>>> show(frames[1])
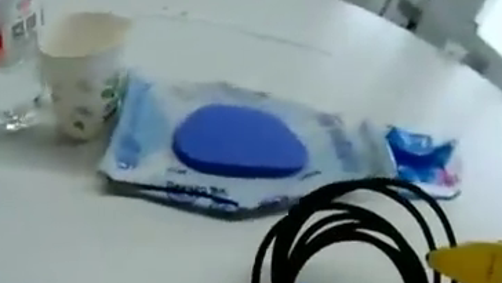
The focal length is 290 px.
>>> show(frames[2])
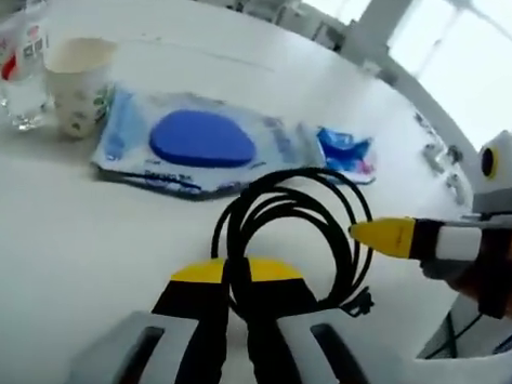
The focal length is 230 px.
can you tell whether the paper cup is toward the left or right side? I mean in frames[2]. left
